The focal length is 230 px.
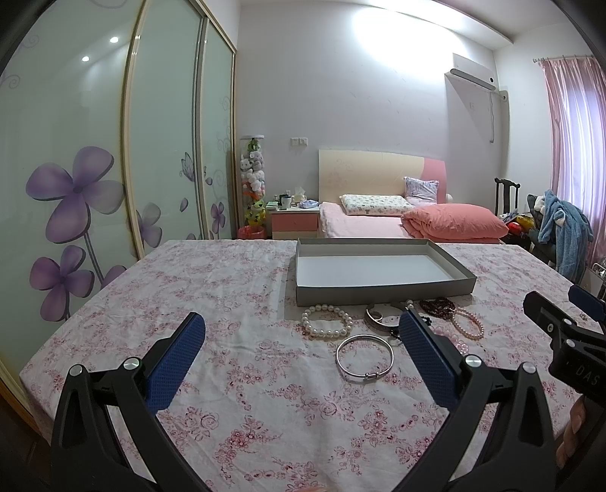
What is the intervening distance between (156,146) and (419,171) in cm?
242.8

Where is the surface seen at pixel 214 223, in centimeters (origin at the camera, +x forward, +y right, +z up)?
(182.9, -72.5, 18.8)

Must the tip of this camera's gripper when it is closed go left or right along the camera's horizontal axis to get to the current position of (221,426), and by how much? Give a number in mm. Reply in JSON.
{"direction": "left", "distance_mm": 73}

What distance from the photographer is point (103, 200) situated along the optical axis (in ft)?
2.017

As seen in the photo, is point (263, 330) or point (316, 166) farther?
point (316, 166)

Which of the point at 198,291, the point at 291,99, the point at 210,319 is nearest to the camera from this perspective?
the point at 210,319

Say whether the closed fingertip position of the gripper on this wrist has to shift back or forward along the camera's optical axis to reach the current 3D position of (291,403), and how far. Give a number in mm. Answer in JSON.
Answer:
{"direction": "forward", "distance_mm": 57}

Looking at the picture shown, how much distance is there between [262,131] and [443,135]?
2.065 m

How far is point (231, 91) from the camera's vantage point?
1.972 meters

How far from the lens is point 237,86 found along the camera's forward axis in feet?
6.601

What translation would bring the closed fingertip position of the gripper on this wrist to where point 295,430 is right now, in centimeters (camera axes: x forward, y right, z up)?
(2.8, -0.6, -12.9)

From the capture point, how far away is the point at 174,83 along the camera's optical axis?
99.9cm

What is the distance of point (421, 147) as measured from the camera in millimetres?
2218

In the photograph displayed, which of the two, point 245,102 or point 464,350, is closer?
point 464,350

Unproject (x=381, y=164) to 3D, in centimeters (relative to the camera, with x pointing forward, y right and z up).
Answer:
(224.2, 83.3, 84.7)

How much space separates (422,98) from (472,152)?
941 mm

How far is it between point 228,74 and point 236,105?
37.4cm

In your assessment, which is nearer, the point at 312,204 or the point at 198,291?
the point at 198,291

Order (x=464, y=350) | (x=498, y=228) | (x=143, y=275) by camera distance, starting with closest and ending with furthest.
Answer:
(x=464, y=350), (x=143, y=275), (x=498, y=228)

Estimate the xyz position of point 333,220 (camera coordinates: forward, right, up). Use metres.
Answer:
(1.842, 0.248, 0.199)

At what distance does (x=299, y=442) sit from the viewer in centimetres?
14.7

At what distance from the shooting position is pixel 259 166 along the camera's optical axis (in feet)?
7.055

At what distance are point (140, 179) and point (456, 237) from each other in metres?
1.777

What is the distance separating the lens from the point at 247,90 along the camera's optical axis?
80.02 inches

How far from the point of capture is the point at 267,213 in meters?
2.287

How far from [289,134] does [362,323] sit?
2.296 m

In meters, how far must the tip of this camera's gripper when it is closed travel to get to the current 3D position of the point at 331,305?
0.215
